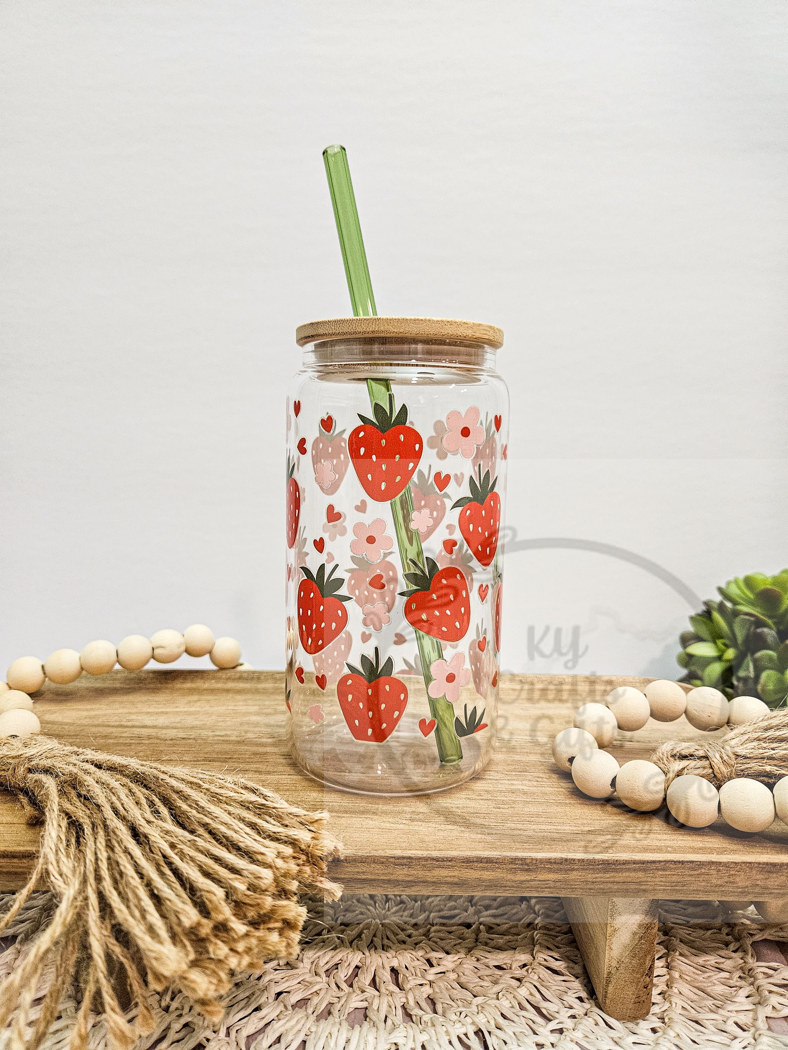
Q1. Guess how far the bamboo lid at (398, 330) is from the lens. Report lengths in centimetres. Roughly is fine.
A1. 32 centimetres

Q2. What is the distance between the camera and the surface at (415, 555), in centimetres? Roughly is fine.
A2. 35 centimetres

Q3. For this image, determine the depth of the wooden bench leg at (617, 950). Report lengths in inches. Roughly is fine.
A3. 12 inches

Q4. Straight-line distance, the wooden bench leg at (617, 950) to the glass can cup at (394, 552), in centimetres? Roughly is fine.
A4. 13 centimetres

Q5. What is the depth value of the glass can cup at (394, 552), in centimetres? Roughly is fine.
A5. 35 centimetres

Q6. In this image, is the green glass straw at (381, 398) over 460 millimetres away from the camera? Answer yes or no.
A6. No

